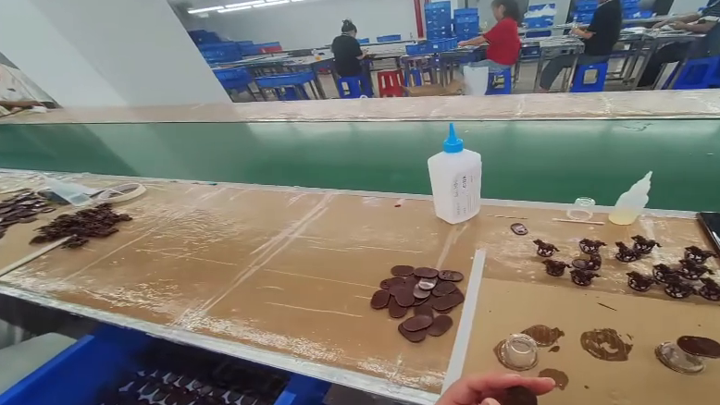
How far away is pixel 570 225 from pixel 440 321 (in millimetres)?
301

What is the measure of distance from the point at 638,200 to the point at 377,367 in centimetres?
46.1

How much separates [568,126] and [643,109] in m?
0.290

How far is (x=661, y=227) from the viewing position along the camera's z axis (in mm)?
360

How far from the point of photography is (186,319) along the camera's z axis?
0.437m

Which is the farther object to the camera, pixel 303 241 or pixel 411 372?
pixel 303 241

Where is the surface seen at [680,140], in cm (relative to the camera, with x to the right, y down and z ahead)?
(77.7, -21.3, 59.2)

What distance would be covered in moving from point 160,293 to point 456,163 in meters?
0.513

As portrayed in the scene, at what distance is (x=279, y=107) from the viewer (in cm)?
171.1

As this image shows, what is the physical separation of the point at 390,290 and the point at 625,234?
14.84 inches

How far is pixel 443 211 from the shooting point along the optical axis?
46.6 cm

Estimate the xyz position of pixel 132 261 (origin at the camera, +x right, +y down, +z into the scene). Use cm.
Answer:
(-38.8, 14.3, 60.9)

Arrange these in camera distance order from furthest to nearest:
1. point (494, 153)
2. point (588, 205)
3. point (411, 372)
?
point (494, 153)
point (588, 205)
point (411, 372)

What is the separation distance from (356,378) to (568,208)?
1.500 ft

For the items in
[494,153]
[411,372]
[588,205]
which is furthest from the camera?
[494,153]

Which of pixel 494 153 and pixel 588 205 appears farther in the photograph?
pixel 494 153

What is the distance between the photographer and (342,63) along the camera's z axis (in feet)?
13.728

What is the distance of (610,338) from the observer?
235mm

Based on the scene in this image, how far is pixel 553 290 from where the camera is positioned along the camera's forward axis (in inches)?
12.15

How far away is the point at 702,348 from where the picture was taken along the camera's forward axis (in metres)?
0.175

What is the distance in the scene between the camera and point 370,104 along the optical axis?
1446 mm

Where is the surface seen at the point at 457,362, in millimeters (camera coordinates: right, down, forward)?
(99, 221, 266)

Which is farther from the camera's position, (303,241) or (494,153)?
(494,153)
